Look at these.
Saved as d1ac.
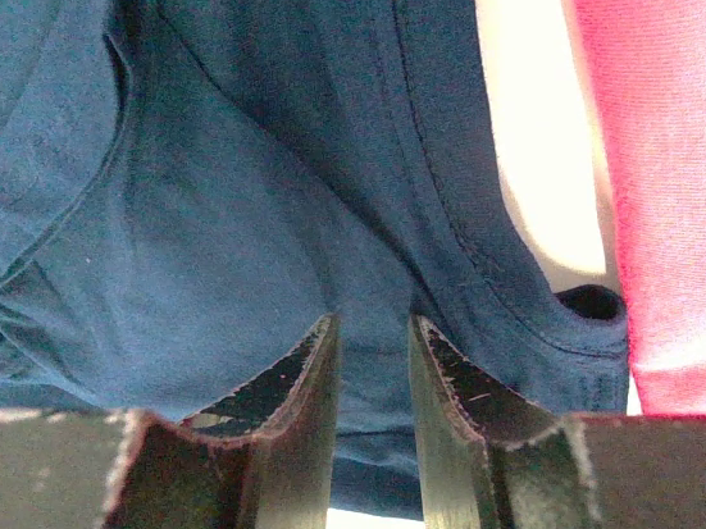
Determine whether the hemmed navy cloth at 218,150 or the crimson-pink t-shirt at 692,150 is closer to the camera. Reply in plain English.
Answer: Between the hemmed navy cloth at 218,150 and the crimson-pink t-shirt at 692,150, the one closer to the camera is the crimson-pink t-shirt.
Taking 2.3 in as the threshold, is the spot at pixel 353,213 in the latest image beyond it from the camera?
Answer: Yes.
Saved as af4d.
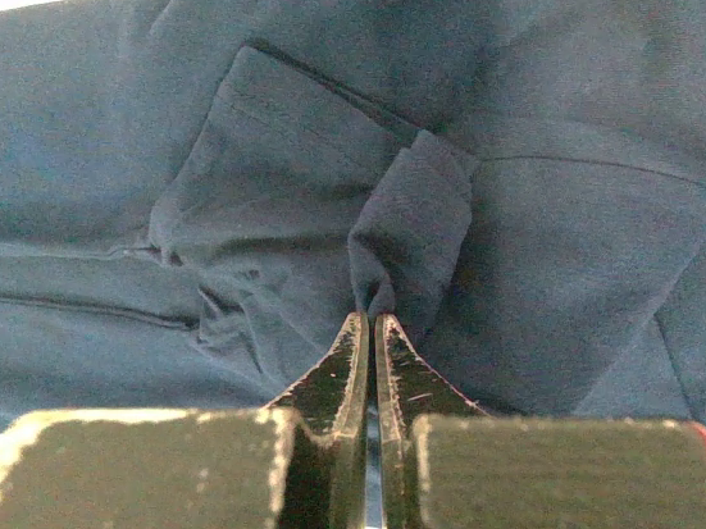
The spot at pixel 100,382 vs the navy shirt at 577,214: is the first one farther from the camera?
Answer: Yes.
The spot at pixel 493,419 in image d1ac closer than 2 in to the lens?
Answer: No.
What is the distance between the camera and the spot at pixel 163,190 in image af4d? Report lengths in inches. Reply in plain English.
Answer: The spot at pixel 163,190 in image af4d appears at a camera distance of 8.4 in.
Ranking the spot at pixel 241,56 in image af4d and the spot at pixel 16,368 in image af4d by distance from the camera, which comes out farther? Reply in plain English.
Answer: In terms of distance to the camera, between the spot at pixel 241,56 in image af4d and the spot at pixel 16,368 in image af4d the larger belongs to the spot at pixel 16,368 in image af4d.
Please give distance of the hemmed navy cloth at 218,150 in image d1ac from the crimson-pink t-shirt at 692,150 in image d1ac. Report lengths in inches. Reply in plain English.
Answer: The hemmed navy cloth at 218,150 in image d1ac and the crimson-pink t-shirt at 692,150 in image d1ac are 4.5 in apart.
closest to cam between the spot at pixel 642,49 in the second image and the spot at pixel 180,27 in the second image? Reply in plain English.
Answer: When the spot at pixel 642,49 in the second image and the spot at pixel 180,27 in the second image are compared by distance to the camera, the closer is the spot at pixel 642,49 in the second image.
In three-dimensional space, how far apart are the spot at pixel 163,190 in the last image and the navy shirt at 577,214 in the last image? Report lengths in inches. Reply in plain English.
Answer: Between the spot at pixel 163,190 in the last image and the navy shirt at 577,214 in the last image, the distance is 6.4 in.
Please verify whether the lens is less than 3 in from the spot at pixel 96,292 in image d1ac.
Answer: No.
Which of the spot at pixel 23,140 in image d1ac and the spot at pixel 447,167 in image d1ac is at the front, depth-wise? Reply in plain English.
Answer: Looking at the spot at pixel 23,140 in image d1ac and the spot at pixel 447,167 in image d1ac, what sits nearer the lens is the spot at pixel 447,167 in image d1ac.
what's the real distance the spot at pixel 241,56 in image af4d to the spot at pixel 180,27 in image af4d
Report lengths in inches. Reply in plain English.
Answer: The direct distance between the spot at pixel 241,56 in image af4d and the spot at pixel 180,27 in image af4d works out to 1.0 in.
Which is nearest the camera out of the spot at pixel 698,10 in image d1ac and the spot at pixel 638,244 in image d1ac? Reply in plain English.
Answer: Of the spot at pixel 698,10 in image d1ac and the spot at pixel 638,244 in image d1ac, the one in front from the camera's view is the spot at pixel 698,10 in image d1ac.
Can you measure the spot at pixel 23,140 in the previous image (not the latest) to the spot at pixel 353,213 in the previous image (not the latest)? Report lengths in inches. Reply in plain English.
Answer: distance from the spot at pixel 23,140 in the previous image (not the latest) to the spot at pixel 353,213 in the previous image (not the latest) is roughly 4.1 in
